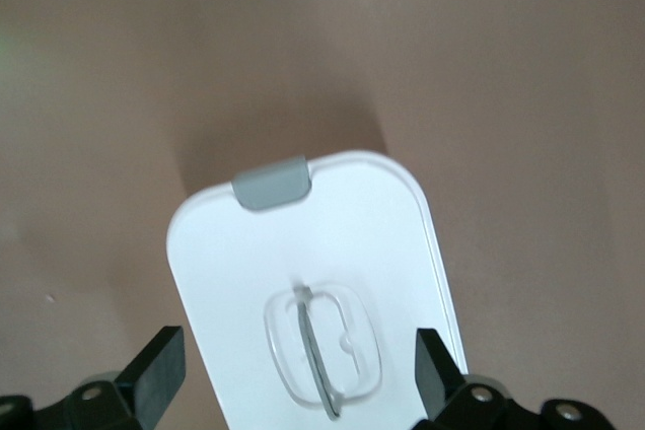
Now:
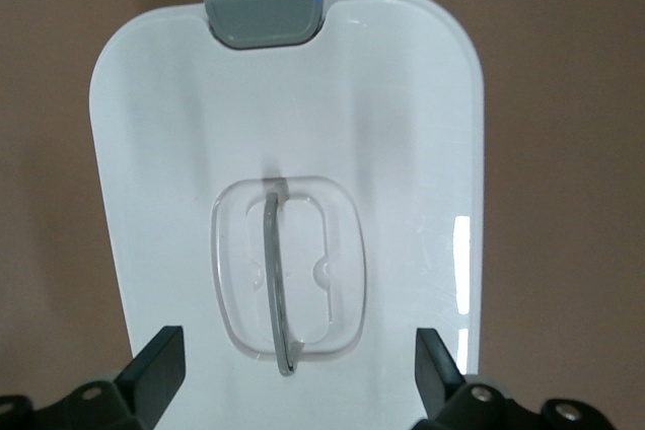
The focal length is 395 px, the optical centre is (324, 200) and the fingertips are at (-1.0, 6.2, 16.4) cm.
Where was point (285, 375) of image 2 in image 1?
[335, 420]
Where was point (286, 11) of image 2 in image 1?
[286, 183]
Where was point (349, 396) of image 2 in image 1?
[384, 425]
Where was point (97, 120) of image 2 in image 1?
[176, 269]
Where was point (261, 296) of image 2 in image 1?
[307, 365]
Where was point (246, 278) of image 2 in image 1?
[295, 354]
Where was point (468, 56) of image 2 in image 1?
[412, 188]
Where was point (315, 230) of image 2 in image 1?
[335, 315]
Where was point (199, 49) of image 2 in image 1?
[233, 214]
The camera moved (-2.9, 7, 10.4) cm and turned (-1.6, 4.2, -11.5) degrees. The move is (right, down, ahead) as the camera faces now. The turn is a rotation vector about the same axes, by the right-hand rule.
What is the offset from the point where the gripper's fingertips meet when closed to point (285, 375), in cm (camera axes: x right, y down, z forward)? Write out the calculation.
Match in image 1: (335, 420)
Lens distortion: small
Without the rotation = (335, 420) rotated by (1.6, -4.2, 11.5) degrees = (264, 402)
Shift in y = 402 - 375 = 27 px
Pixels from centre = 402 - 200 = 202 px
Depth = (focal length · move down - pixels from centre · move ahead) / shift = (395 · 7 - 202 · 10.4) / 27 = (2765 - 2100.8) / 27 = 664.2 / 27 = 24.6 cm
Right of the camera = (x - centre x) · depth / focal length = (285 - 324) · 24.6 / 395 = -2.4 cm
Down from the camera = (y - centre y) · depth / focal length = (375 - 200) · 24.6 / 395 = 10.9 cm
From the fingertips = (right, down, depth) - fingertips = (-2.4, 10.9, 24.6) - (-1.0, 6.2, 16.4) = (-1.4, 4.7, 8.2) cm
Would the fingertips close on that exact spot? no
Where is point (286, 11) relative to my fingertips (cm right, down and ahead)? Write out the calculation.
Match in image 1: (286, 183)
Lens distortion: small
Without the rotation = (286, 183) rotated by (1.6, -4.2, 11.5) degrees = (262, 162)
Shift in y = 162 - 11 = 151 px
Pixels from centre = 162 - 200 = -38 px
Depth = (focal length · move down - pixels from centre · move ahead) / shift = (395 · 7 - (-38) · 10.4) / 151 = (2765 - (-395.2)) / 151 = 3160.2 / 151 = 20.9 cm
Right of the camera = (x - centre x) · depth / focal length = (286 - 324) · 20.9 / 395 = -2.0 cm
Down from the camera = (y - centre y) · depth / focal length = (11 - 200) · 20.9 / 395 = -10.0 cm
From the fingertips = (right, down, depth) - fingertips = (-2.0, -10.0, 20.9) - (-1.0, 6.2, 16.4) = (-1.0, -16.2, 4.5) cm
Would the fingertips close on that exact spot? no
